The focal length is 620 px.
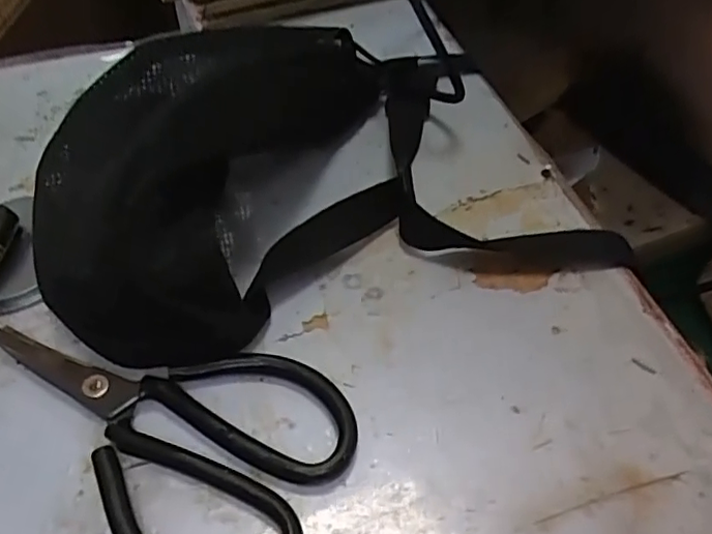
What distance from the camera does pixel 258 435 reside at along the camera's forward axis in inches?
10.72

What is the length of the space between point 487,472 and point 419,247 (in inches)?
4.87

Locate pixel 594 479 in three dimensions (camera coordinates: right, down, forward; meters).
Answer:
(0.097, 0.087, 0.255)

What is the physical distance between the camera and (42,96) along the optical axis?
433mm

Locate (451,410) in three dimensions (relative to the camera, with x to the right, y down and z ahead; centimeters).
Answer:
(4.3, 6.4, 27.6)

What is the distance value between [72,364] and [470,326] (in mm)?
190

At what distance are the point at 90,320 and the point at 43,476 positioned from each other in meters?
0.069

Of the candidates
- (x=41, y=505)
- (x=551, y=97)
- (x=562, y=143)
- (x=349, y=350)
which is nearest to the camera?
(x=41, y=505)

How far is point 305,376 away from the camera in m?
0.280

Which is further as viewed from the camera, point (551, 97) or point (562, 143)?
point (562, 143)

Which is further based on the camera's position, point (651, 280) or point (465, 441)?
point (651, 280)

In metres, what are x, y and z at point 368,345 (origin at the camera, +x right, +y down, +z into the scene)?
(0.006, 0.038, 0.299)

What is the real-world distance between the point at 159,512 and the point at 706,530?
0.216m

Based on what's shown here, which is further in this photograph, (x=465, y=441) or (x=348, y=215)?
(x=348, y=215)

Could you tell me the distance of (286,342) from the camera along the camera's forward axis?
299 mm

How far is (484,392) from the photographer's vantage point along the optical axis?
0.281m

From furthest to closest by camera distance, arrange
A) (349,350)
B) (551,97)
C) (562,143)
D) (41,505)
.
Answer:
(562,143), (551,97), (349,350), (41,505)

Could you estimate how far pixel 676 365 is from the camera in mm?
288

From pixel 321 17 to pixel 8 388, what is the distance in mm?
371

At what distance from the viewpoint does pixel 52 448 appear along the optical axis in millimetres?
264

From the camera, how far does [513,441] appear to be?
0.873 ft

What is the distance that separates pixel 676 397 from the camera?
0.914ft

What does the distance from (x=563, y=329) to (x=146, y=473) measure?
7.95 inches
